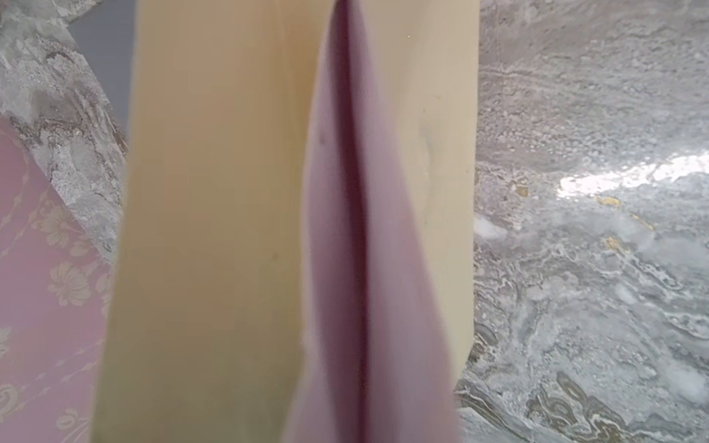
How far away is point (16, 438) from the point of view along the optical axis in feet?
1.81

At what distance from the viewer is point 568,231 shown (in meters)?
0.22

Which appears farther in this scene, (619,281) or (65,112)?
(65,112)

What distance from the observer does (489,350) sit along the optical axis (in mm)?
292

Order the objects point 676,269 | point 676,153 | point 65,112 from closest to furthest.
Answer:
point 676,153 → point 676,269 → point 65,112

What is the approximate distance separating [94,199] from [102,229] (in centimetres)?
4.3

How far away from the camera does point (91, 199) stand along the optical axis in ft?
1.59

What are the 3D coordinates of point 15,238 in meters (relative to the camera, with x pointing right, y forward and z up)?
(-0.378, 0.557, -0.015)

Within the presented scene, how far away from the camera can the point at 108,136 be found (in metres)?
0.40

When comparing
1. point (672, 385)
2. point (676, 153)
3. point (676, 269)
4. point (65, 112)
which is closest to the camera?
point (676, 153)

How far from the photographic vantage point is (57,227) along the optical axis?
0.59m

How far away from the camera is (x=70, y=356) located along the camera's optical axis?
0.59 meters

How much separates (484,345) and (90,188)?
0.38m

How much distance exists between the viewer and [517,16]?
176 millimetres

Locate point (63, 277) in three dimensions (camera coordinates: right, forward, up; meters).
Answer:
(-0.340, 0.590, -0.057)

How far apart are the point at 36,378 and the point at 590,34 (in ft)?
2.06

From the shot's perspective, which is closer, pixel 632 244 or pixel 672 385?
pixel 632 244

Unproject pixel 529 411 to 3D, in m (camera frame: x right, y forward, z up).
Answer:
(0.101, 0.303, -0.100)

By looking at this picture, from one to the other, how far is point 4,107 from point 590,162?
20.85 inches

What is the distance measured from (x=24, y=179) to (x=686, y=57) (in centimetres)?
63.5

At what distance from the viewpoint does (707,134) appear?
0.17 m

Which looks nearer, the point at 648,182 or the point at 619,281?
the point at 648,182

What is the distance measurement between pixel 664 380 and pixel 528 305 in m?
0.06
